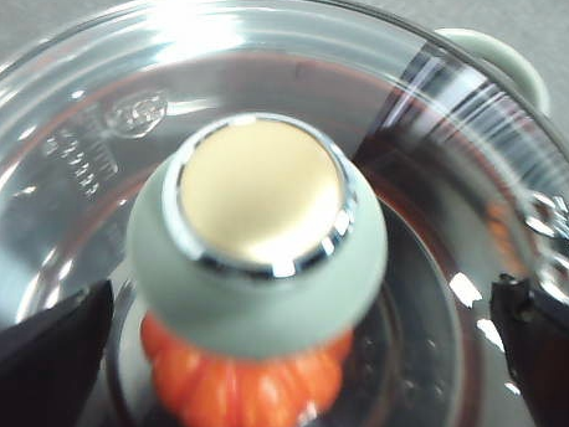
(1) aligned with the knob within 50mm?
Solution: Yep.
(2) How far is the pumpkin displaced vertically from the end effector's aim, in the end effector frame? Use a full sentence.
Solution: In the gripper's own frame, the pumpkin's up/down displacement from the approach line is 73mm down.
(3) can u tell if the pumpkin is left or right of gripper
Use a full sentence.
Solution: In the photo, the pumpkin is found to the left of the gripper.
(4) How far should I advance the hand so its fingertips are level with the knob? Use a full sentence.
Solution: The fingertips would draw even with the knob after a forward move of 10mm.
